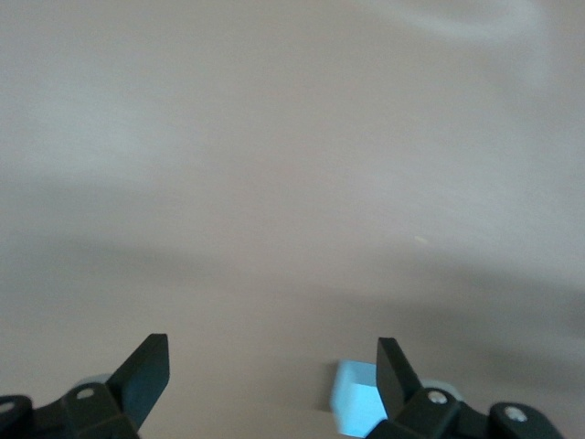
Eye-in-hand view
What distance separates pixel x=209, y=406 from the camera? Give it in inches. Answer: It's about 17.1 in away.
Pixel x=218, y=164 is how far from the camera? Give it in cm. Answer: 41.2 cm.
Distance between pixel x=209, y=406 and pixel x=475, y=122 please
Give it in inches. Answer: Just about 18.6 in.
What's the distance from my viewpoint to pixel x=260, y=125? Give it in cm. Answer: Looks like 41.1 cm.
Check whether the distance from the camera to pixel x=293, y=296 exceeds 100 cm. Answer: No.
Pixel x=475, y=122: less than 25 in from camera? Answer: Yes.
